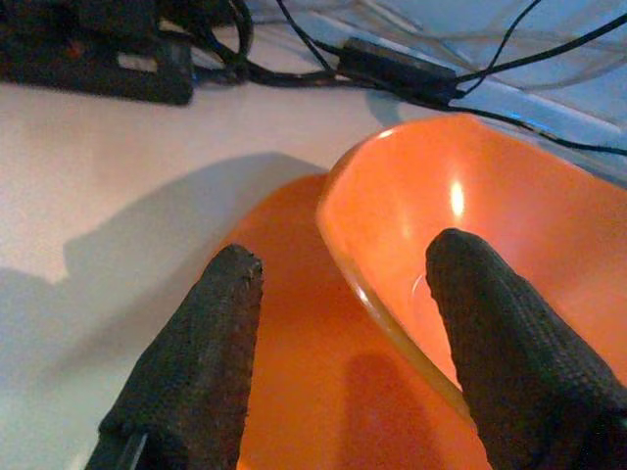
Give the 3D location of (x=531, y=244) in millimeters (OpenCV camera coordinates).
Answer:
(113, 4, 210)

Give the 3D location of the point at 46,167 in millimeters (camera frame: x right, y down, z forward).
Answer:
(-146, -37, 210)

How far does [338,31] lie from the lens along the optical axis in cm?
47.0

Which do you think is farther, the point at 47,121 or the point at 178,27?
the point at 178,27

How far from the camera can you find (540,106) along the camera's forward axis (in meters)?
0.447

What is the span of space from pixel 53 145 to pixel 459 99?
403 mm

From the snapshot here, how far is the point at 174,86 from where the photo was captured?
0.939 ft

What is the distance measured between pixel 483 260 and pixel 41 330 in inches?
6.02

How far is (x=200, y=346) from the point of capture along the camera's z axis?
65 mm

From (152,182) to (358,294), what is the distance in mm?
161

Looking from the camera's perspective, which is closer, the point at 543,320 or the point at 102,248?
the point at 543,320

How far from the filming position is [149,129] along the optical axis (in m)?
0.265

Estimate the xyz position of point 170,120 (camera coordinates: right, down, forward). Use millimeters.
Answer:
(-105, -83, 279)

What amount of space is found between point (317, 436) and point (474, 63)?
441mm

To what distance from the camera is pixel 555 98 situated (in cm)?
44.5

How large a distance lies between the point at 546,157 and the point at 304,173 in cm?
14.3

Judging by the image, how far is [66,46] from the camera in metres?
0.260

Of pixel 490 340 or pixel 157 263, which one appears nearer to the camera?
pixel 490 340

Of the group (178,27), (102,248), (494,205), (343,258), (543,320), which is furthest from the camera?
(178,27)

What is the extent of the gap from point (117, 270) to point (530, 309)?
0.163 metres

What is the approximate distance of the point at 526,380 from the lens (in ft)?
0.201

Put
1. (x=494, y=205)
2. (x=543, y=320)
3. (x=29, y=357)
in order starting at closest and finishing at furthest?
1. (x=543, y=320)
2. (x=29, y=357)
3. (x=494, y=205)

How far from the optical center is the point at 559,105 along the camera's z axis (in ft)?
1.459
